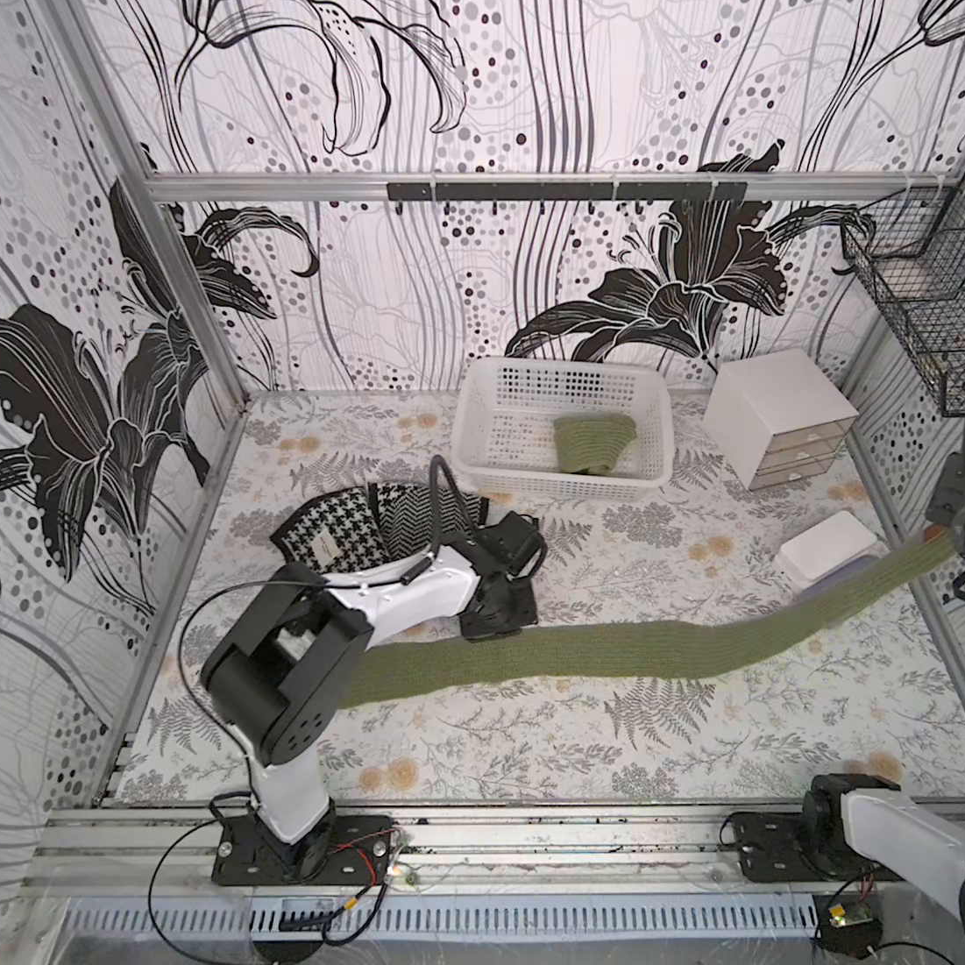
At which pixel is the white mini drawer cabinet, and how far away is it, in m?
(775, 416), 1.010 m
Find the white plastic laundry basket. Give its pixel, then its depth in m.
(522, 426), 1.178 m
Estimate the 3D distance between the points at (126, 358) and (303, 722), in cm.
68.3
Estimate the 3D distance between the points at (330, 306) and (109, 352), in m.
0.36
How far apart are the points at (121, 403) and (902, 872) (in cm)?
106.3
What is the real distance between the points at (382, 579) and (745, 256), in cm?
82.6
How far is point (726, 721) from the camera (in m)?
0.85
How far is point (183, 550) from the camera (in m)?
1.07
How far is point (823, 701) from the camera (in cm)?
86.2
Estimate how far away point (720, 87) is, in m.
0.85
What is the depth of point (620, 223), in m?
1.01
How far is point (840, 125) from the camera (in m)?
0.90
